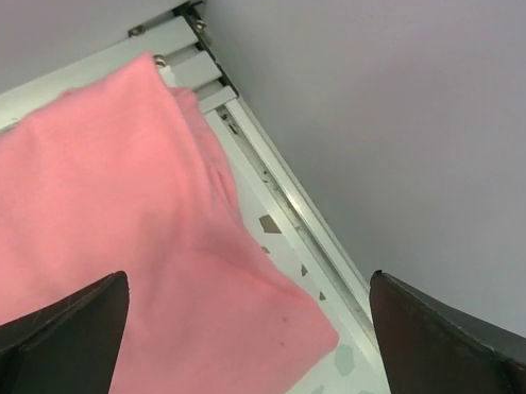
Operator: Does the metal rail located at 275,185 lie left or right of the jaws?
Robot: right
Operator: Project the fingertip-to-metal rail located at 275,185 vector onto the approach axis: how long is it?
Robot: approximately 125 millimeters
